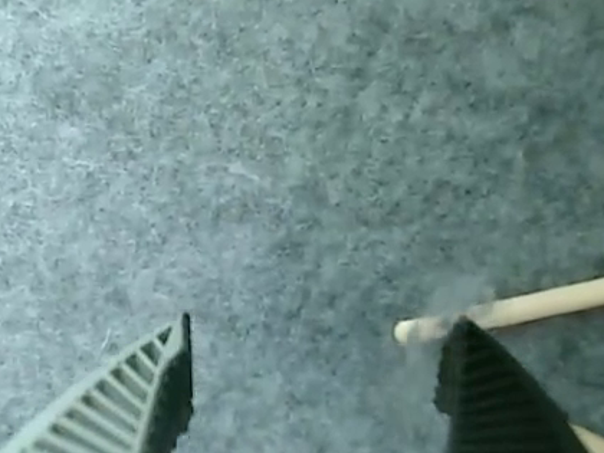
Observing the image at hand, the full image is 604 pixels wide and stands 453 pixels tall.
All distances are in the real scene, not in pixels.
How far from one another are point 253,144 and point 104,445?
8.2cm

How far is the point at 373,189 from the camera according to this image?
0.155 metres

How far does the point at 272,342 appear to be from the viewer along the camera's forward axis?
0.157 meters

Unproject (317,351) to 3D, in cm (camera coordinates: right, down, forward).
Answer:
(0.4, 3.0, 15.7)

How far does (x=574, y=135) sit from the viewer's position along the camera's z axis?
154mm

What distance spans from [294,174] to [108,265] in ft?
0.165

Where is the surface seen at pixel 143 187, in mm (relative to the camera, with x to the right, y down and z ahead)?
(-38, -9, 154)

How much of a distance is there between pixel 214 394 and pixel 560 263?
8.7 centimetres

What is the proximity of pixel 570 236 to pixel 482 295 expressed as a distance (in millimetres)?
24

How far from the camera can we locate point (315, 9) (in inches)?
5.99

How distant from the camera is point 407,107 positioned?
153mm

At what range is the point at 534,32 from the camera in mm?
152

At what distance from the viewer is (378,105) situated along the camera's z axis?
0.503ft

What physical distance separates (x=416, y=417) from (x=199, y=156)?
0.081 metres

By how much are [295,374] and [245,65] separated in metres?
0.075

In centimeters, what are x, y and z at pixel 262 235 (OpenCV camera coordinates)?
(-0.9, 0.2, 15.5)

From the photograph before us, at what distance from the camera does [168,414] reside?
107mm

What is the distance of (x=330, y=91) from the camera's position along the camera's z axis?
0.153 m
